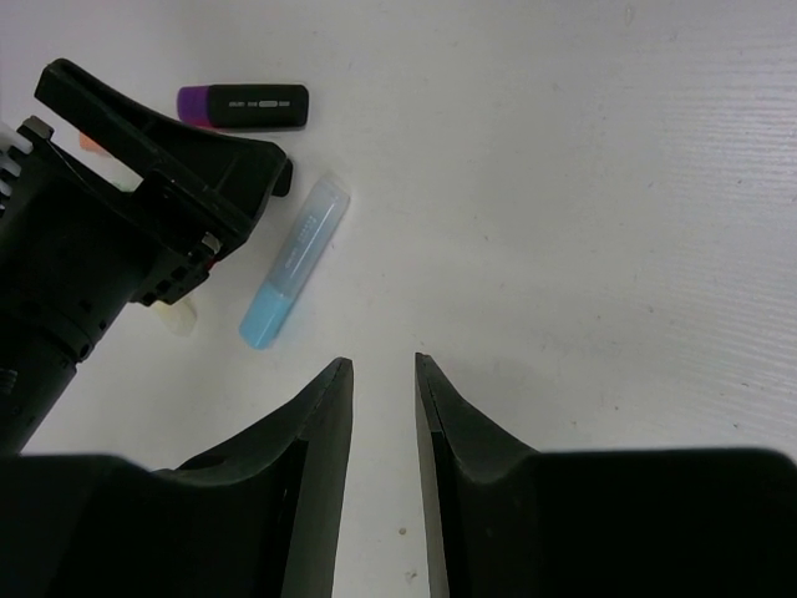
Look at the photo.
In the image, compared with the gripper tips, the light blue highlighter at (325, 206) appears higher.
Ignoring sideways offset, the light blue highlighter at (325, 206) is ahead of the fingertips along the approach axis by 0.144 metres.
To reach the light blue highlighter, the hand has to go left.
